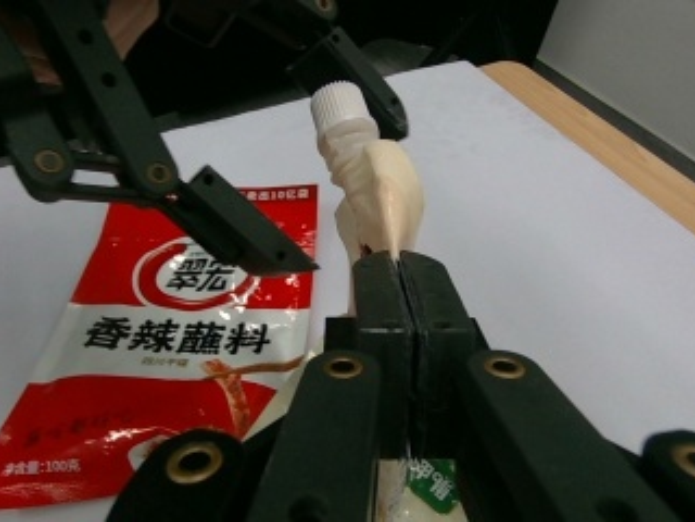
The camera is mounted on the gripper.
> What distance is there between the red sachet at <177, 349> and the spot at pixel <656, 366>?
29.3 cm.
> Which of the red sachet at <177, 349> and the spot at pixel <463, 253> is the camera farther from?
The spot at pixel <463, 253>.
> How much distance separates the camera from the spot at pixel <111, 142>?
10.0 cm.
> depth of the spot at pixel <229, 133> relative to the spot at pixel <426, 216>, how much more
6.1 cm.
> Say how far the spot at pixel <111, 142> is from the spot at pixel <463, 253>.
28.0 cm.
